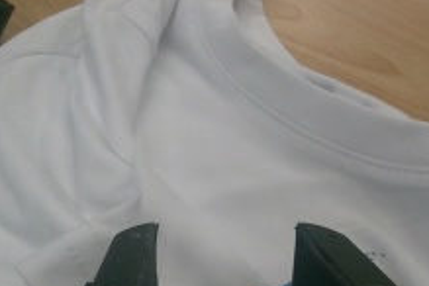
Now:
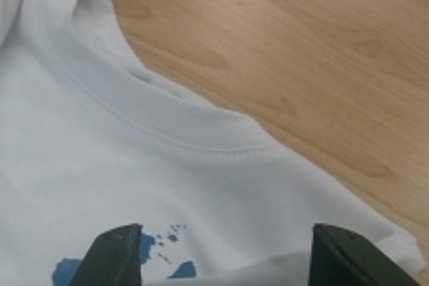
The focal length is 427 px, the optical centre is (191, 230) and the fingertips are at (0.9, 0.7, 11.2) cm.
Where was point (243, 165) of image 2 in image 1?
out of view
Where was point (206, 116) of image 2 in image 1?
[405, 130]
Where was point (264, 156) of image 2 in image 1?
out of view
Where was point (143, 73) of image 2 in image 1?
[321, 80]
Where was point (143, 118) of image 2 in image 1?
[323, 130]
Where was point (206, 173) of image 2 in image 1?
[406, 194]
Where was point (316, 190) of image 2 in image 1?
out of view
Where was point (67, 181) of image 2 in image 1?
[243, 199]
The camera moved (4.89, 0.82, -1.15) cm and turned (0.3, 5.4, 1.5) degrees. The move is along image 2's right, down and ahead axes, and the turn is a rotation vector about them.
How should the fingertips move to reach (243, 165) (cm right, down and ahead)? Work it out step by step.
Match in image 1: out of view, so can't triangulate
Depth by eye ≈ 14.5 cm
Right of the camera = (x - centre x) * depth / focal length = (243 - 191) * 14.5 / 427 = 1.8 cm
Down from the camera = (y - centre y) * depth / focal length = (165 - 230) * 14.5 / 427 = -2.2 cm
From the fingertips = (right, down, depth) - fingertips = (1.8, -2.2, 14.5) - (0.9, 0.7, 11.2) = (0.9, -2.9, 3.3) cm
Would the fingertips close on that exact spot? no
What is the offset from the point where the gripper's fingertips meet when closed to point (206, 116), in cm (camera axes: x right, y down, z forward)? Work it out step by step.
Match in image 1: (405, 130)
Lens distortion: small
Corrected for the turn = (405, 130) rotated by (-0.3, -5.4, -1.5) degrees = (354, 132)
Parallax in x = 354 - 206 = 148 px
Pixels from centre = 354 - 191 = 163 px
Depth = (focal length * move right - pixels from centre * move ahead) / parallax = (427 * 4.89 - 163 * (-1.15)) / 148 = (2088.03 - (-187.45)) / 148 = 2275.48 / 148 = 15.4 cm
Right of the camera = (x - centre x) * depth / focal length = (206 - 191) * 15.4 / 427 = 0.5 cm
Down from the camera = (y - centre y) * depth / focal length = (116 - 230) * 15.4 / 427 = -4.1 cm
From the fingertips = (right, down, depth) - fingertips = (0.5, -4.1, 15.4) - (0.9, 0.7, 11.2) = (-0.4, -4.8, 4.2) cm
Would the fingertips close on that exact spot? no
